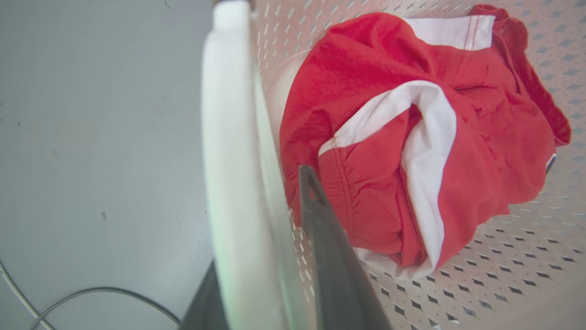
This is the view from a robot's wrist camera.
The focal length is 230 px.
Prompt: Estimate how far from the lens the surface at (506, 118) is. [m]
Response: The camera is 0.186 m from the surface at (506, 118).

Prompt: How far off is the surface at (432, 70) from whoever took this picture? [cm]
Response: I'd estimate 18.1 cm.

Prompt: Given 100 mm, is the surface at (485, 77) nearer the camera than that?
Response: no

